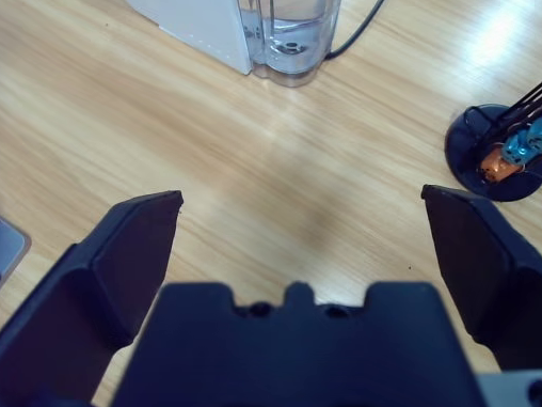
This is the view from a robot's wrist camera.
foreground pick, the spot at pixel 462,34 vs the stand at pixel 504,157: The stand at pixel 504,157.
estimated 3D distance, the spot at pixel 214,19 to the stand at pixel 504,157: 29.3 centimeters.
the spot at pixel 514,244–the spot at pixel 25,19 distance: 54.6 centimeters.
